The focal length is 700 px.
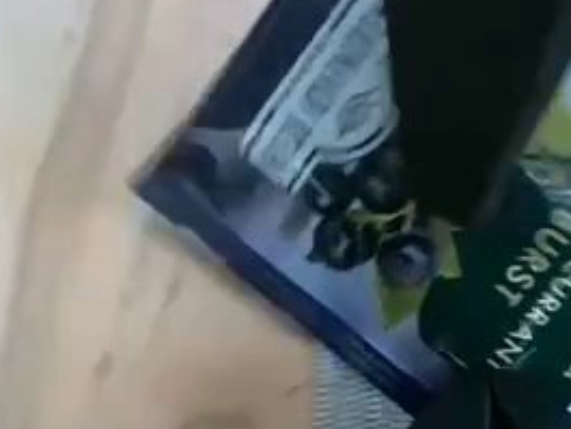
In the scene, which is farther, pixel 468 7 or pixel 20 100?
pixel 20 100

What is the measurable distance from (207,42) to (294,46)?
0.122 ft

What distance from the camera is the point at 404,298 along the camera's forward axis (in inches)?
4.25

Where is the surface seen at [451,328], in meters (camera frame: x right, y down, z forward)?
(0.026, 0.018, 0.106)

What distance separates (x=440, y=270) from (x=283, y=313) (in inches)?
1.10

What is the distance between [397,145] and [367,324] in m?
0.028

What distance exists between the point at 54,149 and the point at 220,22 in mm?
41

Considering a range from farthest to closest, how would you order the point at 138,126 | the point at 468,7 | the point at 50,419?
the point at 138,126
the point at 50,419
the point at 468,7

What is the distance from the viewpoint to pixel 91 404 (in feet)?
0.364

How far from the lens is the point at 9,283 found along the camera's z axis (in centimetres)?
12.0

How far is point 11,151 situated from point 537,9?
9.3 cm

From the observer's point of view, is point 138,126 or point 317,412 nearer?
point 317,412

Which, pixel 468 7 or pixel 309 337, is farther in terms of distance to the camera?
pixel 309 337

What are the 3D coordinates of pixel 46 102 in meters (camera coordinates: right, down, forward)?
(-0.041, -0.019, 0.137)

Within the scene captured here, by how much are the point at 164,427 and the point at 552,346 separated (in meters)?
0.060

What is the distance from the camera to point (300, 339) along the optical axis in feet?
0.381

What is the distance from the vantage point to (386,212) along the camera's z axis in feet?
0.356

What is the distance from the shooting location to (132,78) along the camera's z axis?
140mm

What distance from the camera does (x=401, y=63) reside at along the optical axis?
0.093 metres

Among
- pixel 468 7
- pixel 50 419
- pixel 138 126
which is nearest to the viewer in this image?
pixel 468 7

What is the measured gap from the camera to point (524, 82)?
80 mm

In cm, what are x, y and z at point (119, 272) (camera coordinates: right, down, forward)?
(-2.6, 1.0, 12.1)

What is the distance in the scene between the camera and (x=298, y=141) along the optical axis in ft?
0.369
